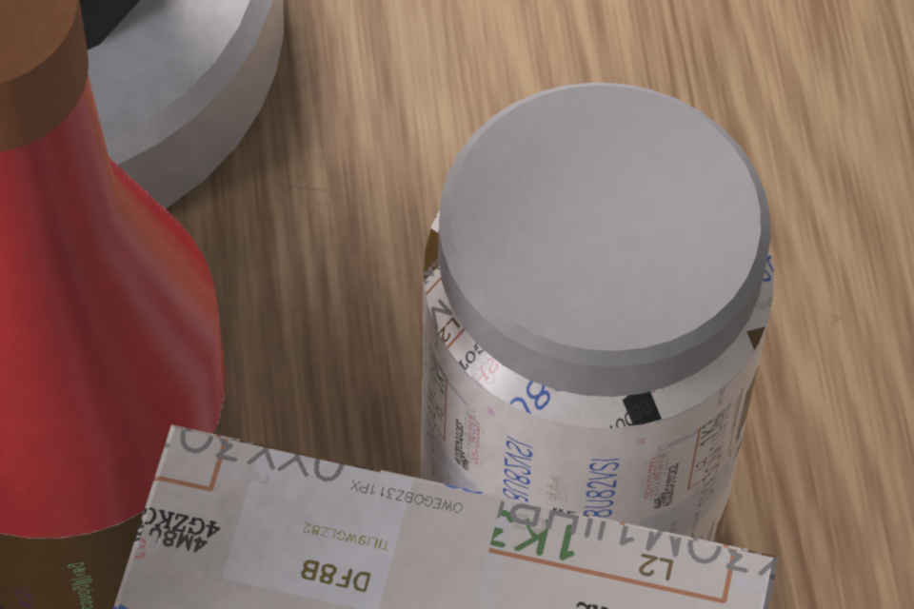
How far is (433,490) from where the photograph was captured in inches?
16.73

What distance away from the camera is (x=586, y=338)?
0.50 m

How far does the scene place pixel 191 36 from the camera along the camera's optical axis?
0.65m

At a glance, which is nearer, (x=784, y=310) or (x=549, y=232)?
(x=549, y=232)

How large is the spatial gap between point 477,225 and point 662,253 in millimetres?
33

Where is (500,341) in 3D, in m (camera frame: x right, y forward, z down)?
(0.007, 0.508, 0.006)

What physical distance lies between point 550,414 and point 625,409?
13mm

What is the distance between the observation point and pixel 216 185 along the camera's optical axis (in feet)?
2.22

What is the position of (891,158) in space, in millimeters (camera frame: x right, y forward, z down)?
(101, 682, -34)

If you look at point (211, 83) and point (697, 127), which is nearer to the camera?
point (697, 127)

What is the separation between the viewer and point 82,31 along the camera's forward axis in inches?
16.74

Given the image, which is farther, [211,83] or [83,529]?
[211,83]

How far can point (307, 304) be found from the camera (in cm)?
66.0

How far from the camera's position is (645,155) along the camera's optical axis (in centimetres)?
52.1

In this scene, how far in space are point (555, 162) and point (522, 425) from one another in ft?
0.15

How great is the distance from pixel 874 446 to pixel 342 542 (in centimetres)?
24.9

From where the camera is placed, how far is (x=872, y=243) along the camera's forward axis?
0.67m
